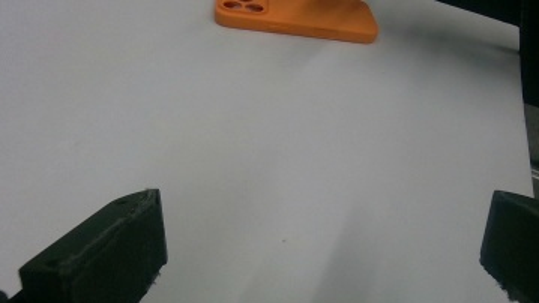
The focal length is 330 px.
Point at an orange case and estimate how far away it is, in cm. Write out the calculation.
Position in the image: (299, 17)
Edge pixels: (215, 21), (376, 21)
Size in the image = 376 - 215 = 161 px
Real size ~ 15.3 cm
Depth = focal length * real size / size in the image = 330 * 15.3 / 161 = 31.4 cm
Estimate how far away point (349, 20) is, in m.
0.310
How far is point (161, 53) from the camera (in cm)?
24.5
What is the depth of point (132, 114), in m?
0.200
